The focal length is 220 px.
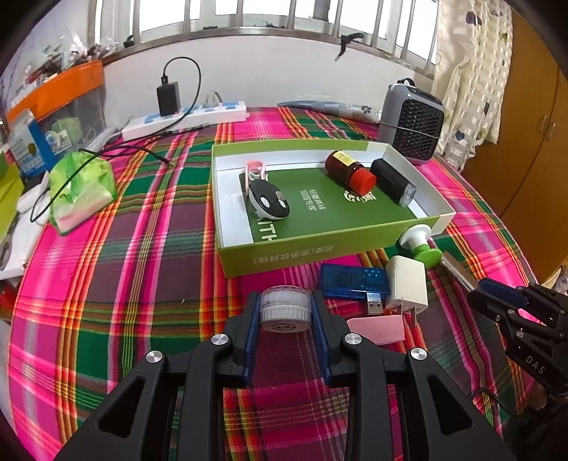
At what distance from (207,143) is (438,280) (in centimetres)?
34.1

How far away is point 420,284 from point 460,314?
0.067 metres

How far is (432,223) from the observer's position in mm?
180

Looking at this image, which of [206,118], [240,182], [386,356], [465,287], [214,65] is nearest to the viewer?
[386,356]

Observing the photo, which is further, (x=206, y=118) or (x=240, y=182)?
(x=206, y=118)

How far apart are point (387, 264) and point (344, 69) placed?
2.106ft

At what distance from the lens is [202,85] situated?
449 millimetres

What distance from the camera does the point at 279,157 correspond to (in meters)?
0.247

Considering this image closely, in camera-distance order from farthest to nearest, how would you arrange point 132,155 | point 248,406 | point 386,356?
point 132,155 > point 248,406 > point 386,356

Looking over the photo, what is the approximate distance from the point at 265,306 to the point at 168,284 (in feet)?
0.289

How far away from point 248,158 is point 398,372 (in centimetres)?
24.2

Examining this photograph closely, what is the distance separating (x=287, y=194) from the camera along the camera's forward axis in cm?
21.9

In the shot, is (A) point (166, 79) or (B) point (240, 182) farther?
(A) point (166, 79)

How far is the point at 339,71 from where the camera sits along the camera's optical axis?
19.47 inches

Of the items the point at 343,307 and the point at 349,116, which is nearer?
the point at 343,307

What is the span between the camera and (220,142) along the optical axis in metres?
0.291

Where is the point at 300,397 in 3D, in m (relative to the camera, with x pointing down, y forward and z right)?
(0.094, 0.105, 0.010)

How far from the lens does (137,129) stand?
30.8cm

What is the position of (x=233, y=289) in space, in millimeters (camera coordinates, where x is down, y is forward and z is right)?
(34, 149, -35)

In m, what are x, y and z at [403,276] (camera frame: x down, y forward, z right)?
(0.026, 0.145, 0.090)

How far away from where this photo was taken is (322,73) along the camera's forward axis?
1.630 ft

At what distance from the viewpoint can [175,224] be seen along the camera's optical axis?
0.185 m

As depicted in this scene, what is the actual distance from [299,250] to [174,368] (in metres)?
0.109
